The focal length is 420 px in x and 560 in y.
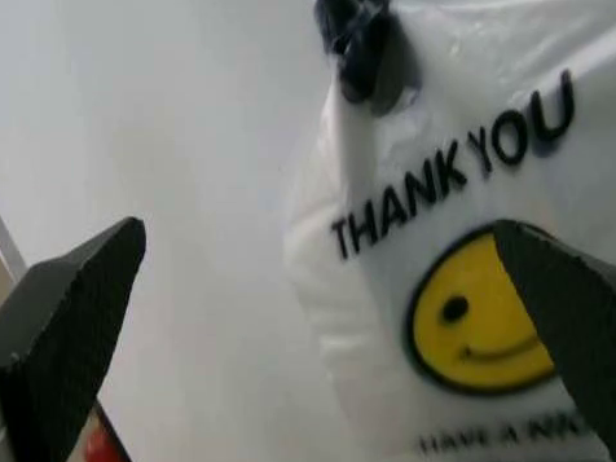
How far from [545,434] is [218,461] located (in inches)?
18.39

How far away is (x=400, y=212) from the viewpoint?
31.2cm

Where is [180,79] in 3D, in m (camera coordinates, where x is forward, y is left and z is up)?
(0.408, 0.127, 0.113)

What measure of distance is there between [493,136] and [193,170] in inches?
11.62

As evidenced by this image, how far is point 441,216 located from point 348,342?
11.6 cm

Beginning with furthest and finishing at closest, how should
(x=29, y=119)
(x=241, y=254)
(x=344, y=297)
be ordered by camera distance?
(x=29, y=119), (x=241, y=254), (x=344, y=297)

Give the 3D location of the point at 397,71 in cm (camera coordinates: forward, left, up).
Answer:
(28.5, -6.0, 8.0)

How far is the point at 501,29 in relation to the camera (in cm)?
24.6

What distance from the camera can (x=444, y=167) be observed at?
0.958ft

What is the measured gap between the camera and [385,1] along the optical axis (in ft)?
0.88

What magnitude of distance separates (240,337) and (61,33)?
35.1cm

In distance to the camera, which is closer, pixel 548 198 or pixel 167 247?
pixel 548 198

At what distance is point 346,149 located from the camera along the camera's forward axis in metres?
0.31

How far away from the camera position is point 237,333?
49.3 cm

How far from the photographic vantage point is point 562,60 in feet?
0.76

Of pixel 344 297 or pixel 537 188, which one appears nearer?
pixel 537 188

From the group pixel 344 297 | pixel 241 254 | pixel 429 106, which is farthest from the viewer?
pixel 241 254

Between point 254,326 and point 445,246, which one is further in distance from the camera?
point 254,326

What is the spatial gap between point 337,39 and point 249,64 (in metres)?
0.10

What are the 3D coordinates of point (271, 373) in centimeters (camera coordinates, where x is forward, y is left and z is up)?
(48.4, 4.3, -12.3)

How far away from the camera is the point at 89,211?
23.08 inches

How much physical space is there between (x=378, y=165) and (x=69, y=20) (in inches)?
15.60

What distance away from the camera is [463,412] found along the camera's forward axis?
1.074 ft
